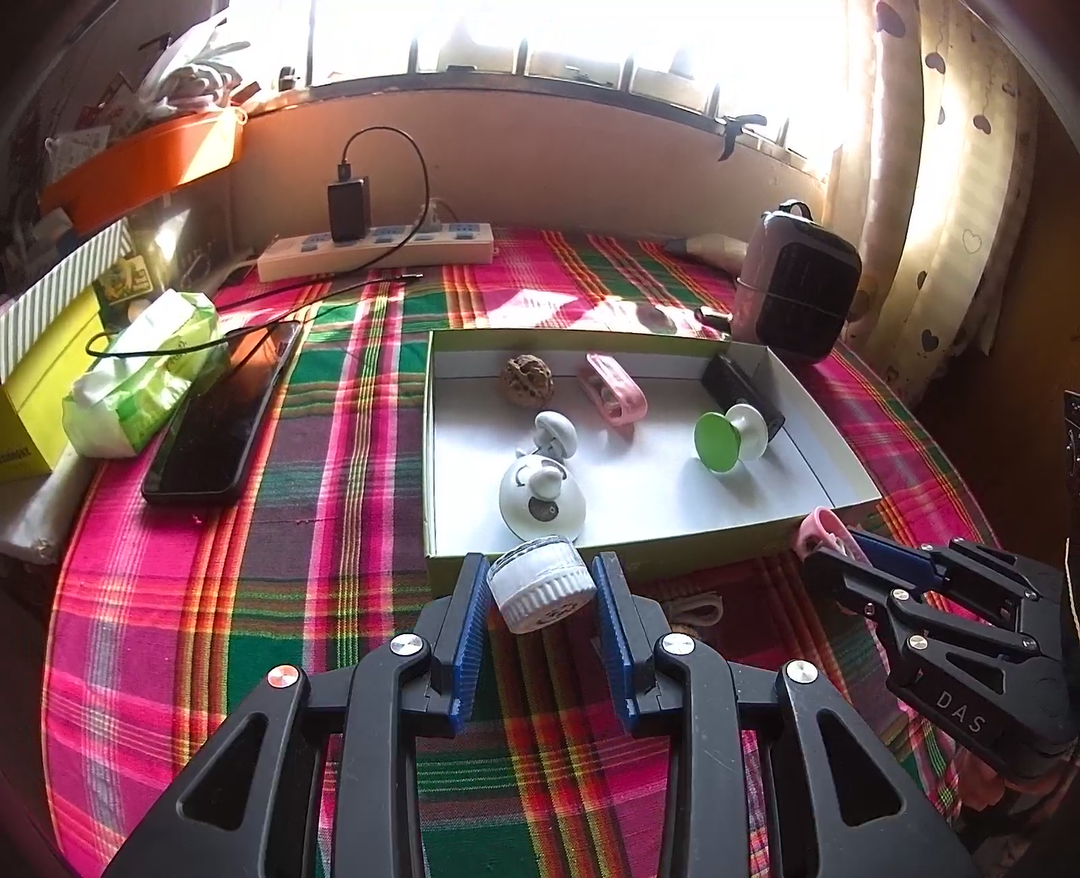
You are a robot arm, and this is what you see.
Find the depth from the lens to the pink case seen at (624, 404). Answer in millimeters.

Approximately 222 millimeters.

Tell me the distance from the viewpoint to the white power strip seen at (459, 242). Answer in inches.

Estimated at 14 inches.

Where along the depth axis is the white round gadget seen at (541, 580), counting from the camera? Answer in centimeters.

About 10 centimeters from the camera.

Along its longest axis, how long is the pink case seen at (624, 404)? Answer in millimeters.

That's around 47 millimeters.

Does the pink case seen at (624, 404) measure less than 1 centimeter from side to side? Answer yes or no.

No.

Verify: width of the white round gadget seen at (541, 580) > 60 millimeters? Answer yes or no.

No.

